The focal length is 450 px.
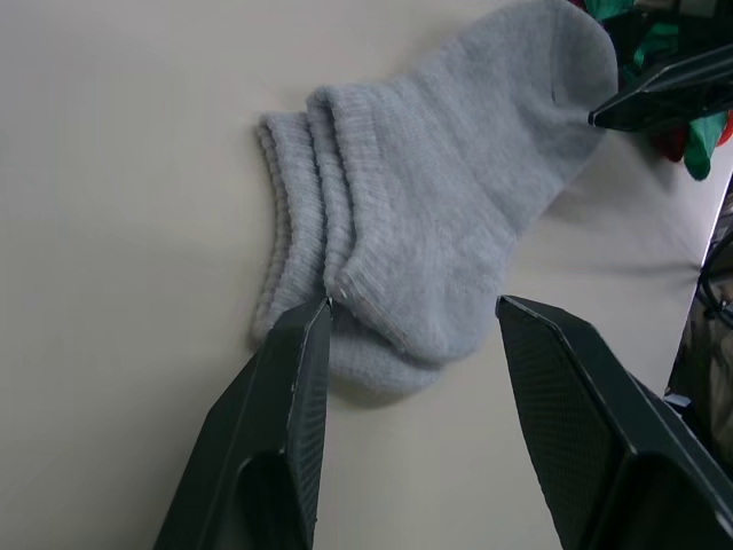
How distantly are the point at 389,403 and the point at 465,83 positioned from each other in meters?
0.123

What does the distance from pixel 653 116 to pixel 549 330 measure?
6.66 inches

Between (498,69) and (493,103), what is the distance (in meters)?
0.015

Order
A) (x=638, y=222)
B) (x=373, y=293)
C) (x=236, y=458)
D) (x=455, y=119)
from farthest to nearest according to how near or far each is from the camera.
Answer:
(x=638, y=222)
(x=455, y=119)
(x=373, y=293)
(x=236, y=458)

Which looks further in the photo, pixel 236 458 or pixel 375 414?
pixel 375 414

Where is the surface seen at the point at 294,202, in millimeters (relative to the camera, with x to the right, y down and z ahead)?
(-19, -19, 122)

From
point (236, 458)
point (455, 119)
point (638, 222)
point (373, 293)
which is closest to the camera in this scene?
point (236, 458)

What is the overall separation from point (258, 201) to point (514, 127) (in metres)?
0.117

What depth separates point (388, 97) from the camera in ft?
0.444

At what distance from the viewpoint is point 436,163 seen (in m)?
0.148

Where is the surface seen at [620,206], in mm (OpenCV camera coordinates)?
(145, -38, 255)

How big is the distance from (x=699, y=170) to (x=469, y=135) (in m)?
0.229

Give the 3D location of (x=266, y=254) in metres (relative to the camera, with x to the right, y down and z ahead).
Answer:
(-0.026, -0.005, 0.119)

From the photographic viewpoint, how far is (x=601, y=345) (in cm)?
6.9

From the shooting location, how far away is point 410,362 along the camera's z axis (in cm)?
12.8

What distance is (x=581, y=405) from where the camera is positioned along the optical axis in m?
0.063

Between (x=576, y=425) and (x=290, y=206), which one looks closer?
(x=576, y=425)

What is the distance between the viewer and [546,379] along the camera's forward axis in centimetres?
7.4

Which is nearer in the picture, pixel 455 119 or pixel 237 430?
pixel 237 430

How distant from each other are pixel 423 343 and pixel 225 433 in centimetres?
7.0

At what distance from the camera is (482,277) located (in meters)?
0.143

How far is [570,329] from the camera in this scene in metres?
0.073

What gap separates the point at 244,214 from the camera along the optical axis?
119 millimetres
